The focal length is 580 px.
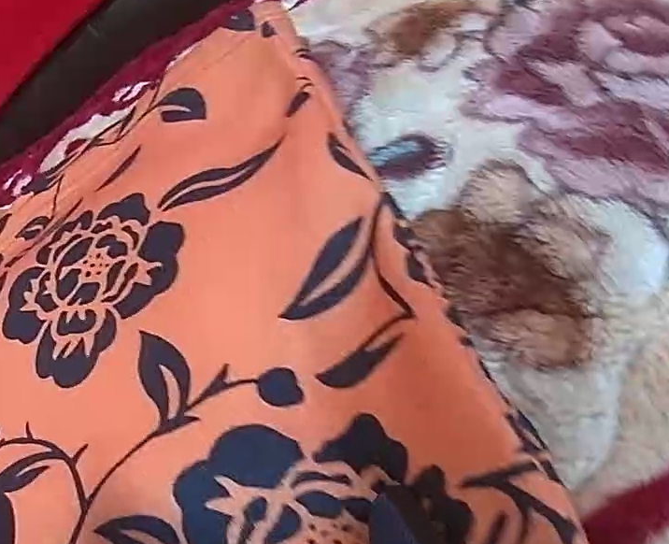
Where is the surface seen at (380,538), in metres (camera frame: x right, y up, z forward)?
(0.011, -0.050, 0.102)

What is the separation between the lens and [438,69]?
210 mm

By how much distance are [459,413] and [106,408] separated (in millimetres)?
96

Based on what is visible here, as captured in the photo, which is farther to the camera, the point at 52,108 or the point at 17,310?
the point at 52,108

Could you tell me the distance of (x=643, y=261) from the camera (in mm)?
137

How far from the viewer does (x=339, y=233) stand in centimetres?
14.9

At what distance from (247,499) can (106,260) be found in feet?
0.341

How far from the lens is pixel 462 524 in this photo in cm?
10.4

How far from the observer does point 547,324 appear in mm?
140

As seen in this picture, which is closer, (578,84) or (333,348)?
(333,348)

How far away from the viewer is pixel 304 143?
173 mm

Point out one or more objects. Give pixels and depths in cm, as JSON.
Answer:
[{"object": "fleece blanket", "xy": [644, 144], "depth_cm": 15.7}]

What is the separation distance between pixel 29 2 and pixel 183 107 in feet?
0.911

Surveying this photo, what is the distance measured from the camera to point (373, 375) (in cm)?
12.7

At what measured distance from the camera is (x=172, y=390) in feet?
0.464

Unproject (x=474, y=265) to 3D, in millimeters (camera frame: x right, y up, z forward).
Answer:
(40, 2, 159)

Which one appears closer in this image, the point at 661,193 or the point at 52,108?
the point at 661,193

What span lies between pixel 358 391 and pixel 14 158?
38.7cm
